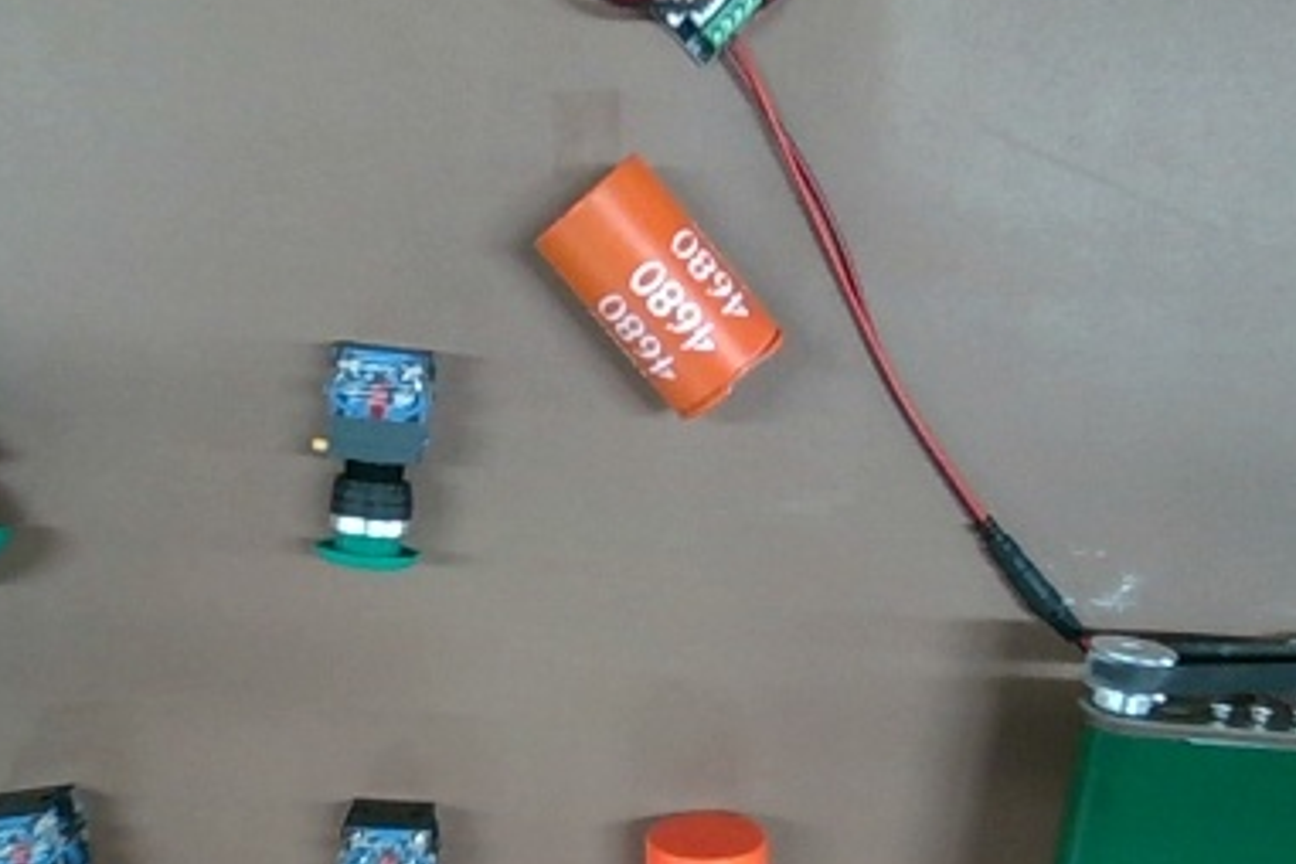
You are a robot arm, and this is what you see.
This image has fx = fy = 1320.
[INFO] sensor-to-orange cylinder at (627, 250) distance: 16.6 inches
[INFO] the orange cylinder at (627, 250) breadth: 1.7 inches
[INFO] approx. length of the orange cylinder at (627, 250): 3.0 inches
